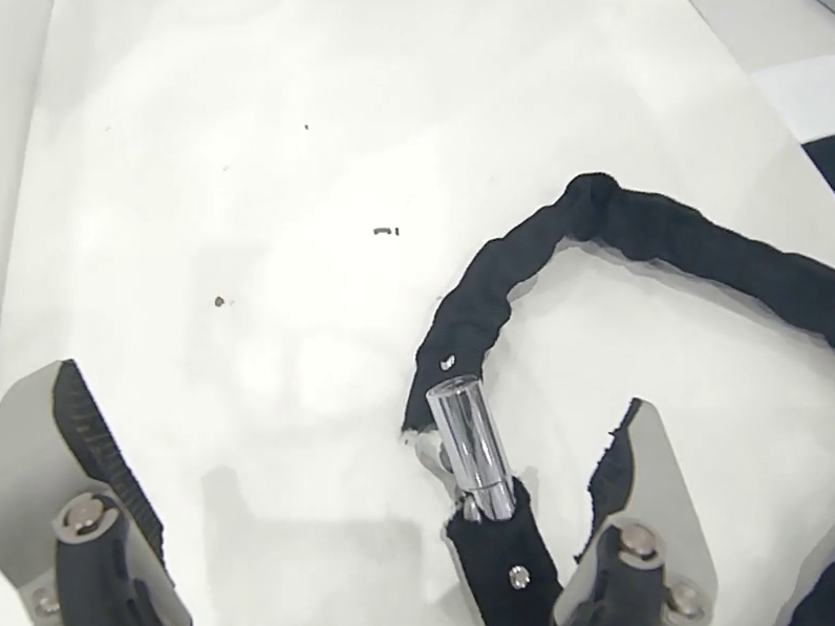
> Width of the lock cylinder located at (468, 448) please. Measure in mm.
About 18 millimetres.
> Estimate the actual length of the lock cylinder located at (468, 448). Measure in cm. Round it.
About 5 centimetres.
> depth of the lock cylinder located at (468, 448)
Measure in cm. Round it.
About 17 centimetres.
